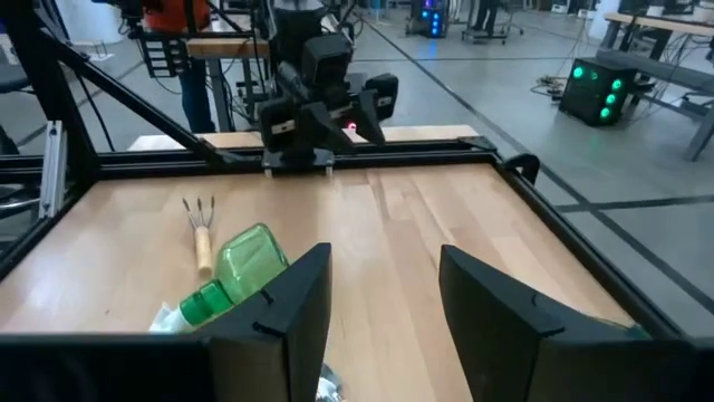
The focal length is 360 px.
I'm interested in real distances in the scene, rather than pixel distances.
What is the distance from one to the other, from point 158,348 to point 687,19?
13.265 feet

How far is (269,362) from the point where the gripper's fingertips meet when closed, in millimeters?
62

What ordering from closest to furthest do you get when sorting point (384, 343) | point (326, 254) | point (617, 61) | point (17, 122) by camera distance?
1. point (326, 254)
2. point (384, 343)
3. point (17, 122)
4. point (617, 61)

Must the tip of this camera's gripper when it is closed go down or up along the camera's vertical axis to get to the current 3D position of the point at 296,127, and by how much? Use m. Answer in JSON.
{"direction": "up", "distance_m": 0.106}

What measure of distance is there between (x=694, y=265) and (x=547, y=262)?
1.848 meters

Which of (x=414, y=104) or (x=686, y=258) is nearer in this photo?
(x=686, y=258)

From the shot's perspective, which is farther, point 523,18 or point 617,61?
point 523,18

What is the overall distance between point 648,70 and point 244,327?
13.064ft

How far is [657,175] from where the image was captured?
8.020 feet

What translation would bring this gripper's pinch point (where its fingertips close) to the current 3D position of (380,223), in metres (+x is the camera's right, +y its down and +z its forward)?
(0.028, 0.017, 0.426)

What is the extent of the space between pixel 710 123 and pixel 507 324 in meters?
3.647

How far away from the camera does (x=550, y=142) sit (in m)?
2.909

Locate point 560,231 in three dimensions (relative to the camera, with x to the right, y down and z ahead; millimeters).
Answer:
(294, 46, 515)

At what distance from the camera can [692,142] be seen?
8.879 feet

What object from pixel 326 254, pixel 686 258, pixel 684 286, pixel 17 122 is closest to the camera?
pixel 326 254

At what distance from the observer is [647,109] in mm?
3492

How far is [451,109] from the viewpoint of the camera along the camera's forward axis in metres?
3.526

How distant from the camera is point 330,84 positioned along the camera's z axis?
17.56 inches

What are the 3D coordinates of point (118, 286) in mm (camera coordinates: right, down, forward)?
(-278, 102, 423)

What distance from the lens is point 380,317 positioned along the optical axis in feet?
1.290

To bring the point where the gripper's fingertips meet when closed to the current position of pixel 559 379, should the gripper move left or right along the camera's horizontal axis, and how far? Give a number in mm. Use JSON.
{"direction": "right", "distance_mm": 21}

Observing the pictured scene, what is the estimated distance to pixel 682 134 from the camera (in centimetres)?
305.8

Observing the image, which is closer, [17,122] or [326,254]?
[326,254]

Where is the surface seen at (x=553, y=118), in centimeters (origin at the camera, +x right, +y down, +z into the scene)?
(186.8, -75.8, 337.5)

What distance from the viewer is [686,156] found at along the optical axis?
2692 millimetres

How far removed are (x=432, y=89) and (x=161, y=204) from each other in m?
3.900

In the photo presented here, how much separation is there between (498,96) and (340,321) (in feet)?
13.264
